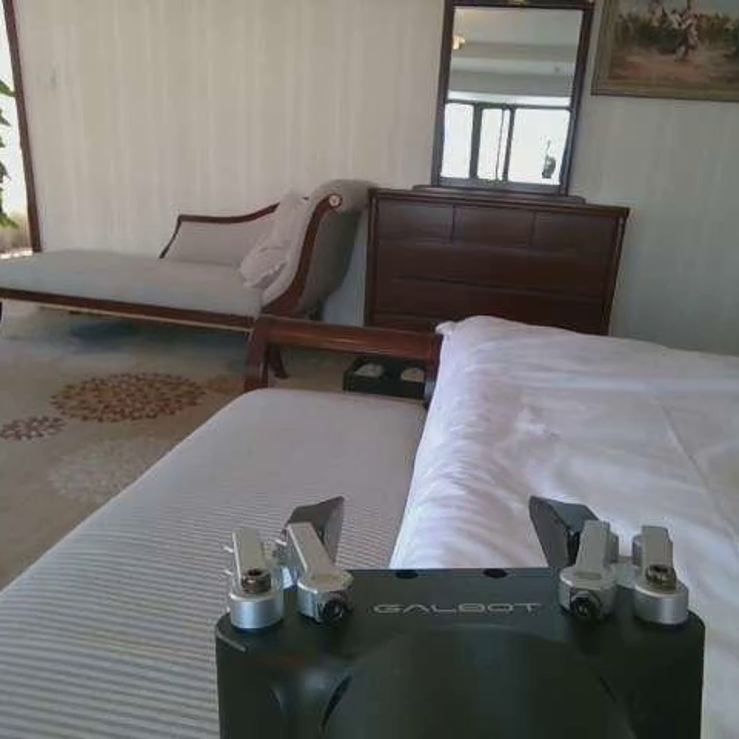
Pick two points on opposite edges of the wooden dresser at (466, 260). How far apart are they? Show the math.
Physical size ≈ 115.0 cm
Opposite edges: (369, 255), (616, 269)
Apparent size = sqrt((616 - 369)^2 + (269 - 255)^2) = 247 px
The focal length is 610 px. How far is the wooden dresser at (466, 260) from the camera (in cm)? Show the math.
Distance from the camera = focal length * physical size / apparent size = 610 * 115.0 / 247 = 284.0 cm
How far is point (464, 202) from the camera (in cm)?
276.9
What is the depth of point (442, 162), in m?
3.144
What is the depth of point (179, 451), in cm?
112.0
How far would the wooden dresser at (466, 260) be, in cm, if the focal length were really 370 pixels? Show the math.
Distance from the camera = focal length * physical size / apparent size = 370 * 115.0 / 247 = 172.3 cm
